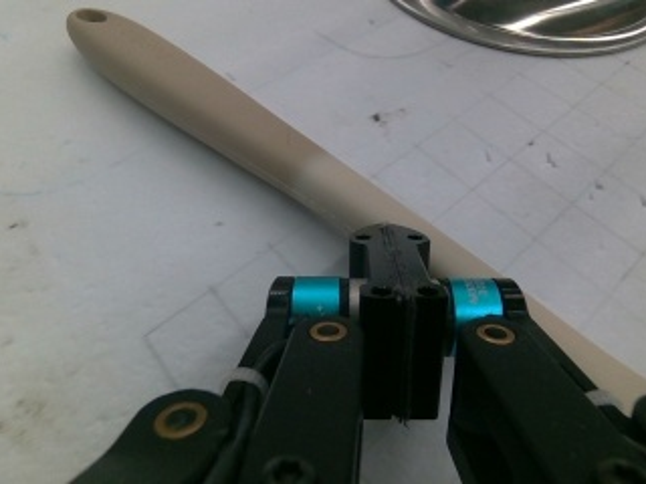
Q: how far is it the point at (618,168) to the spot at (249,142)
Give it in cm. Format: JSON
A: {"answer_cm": 11.9}
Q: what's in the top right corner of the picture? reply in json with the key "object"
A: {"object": "part of a shiny, rounded metal item, maybe a bowl or pan"}
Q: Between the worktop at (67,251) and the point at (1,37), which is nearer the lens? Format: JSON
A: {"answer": "worktop at (67,251)"}
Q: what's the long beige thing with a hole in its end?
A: a utensil handle
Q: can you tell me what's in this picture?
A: a black gripper with shiny blue parts is over a long beige utensil handle on a white, marked-up surface, with part of a shiny metal object behind it.
